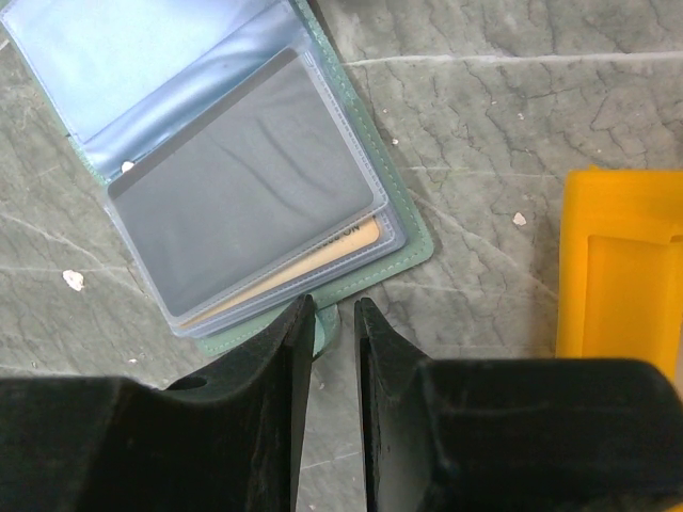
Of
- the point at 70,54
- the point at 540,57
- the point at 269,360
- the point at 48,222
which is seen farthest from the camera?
the point at 48,222

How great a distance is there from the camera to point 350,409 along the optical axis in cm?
16.8

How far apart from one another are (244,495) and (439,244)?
4.00 inches

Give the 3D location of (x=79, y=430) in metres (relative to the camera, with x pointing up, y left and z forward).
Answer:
(-0.013, 0.020, 0.031)

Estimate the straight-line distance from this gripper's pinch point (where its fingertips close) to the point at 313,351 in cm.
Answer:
2.3

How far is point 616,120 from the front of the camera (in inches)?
4.89

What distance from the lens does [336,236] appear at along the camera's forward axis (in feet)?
0.425

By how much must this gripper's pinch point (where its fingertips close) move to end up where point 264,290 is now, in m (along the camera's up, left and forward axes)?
(0.004, 0.026, -0.009)

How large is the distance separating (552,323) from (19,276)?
22.2 cm

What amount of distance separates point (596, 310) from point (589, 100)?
6.4 cm

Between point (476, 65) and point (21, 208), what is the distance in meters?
0.188

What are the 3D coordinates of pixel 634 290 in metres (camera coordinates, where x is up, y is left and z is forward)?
(-0.009, -0.066, 0.096)

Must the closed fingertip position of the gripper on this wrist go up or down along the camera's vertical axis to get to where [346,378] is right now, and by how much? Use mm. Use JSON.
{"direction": "down", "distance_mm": 32}

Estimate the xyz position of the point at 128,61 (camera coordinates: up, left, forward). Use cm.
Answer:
(6.5, 7.5, 14.1)

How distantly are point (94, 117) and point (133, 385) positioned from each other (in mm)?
150

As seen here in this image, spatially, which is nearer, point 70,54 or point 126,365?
point 70,54

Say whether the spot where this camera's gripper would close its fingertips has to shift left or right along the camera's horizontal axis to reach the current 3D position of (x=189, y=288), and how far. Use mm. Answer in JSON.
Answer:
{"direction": "left", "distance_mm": 53}

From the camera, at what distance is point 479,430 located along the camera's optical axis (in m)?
0.031

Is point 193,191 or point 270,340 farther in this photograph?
point 193,191

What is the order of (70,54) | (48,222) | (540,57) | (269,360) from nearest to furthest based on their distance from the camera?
(269,360) < (540,57) < (70,54) < (48,222)

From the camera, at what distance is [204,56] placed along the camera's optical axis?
0.136m

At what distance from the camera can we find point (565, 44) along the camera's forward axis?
12.2cm

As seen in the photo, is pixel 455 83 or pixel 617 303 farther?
pixel 455 83

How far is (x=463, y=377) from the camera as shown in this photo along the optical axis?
3.4 centimetres

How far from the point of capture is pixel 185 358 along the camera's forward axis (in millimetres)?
178

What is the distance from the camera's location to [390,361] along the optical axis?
8.6cm

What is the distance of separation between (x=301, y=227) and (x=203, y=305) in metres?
0.046
